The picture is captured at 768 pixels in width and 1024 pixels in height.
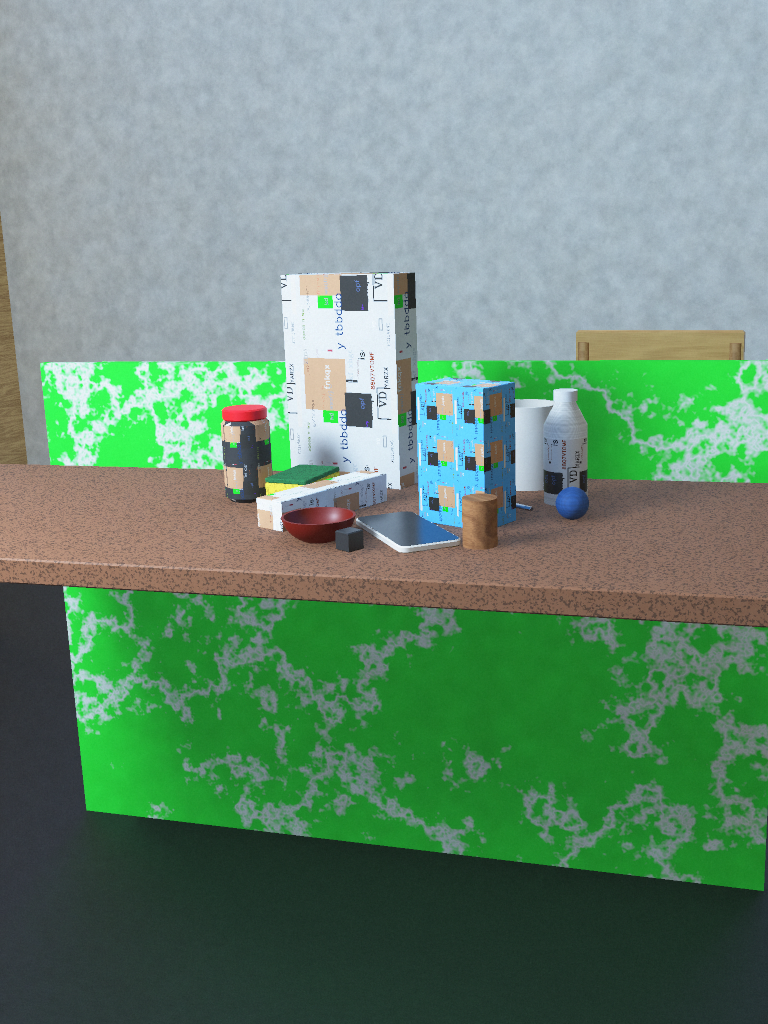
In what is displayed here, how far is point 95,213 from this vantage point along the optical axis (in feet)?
16.829

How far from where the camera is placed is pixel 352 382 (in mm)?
1617

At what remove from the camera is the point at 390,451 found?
1608 millimetres

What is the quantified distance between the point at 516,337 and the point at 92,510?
10.297 ft

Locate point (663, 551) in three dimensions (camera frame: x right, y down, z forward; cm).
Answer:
(30.2, 4.3, 126.9)

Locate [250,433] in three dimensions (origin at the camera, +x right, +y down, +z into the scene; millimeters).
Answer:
(-175, -103, 1542)

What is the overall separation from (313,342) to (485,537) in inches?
18.83

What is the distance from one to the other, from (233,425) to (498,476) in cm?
37.5

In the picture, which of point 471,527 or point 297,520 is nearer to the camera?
point 471,527

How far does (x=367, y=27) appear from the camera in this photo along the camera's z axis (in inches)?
175.18

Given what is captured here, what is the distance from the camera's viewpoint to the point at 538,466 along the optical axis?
157.0 cm

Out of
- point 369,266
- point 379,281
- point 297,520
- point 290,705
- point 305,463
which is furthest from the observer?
point 369,266

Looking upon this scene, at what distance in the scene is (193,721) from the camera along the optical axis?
226.0 cm

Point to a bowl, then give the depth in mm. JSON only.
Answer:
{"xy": [317, 516], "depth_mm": 1402}

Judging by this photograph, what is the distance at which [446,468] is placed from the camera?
4.577ft

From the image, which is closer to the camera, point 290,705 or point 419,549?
point 419,549

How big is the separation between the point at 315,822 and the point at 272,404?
0.801 m

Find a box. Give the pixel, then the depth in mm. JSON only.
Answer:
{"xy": [352, 372], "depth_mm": 1614}

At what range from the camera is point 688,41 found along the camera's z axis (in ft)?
13.153
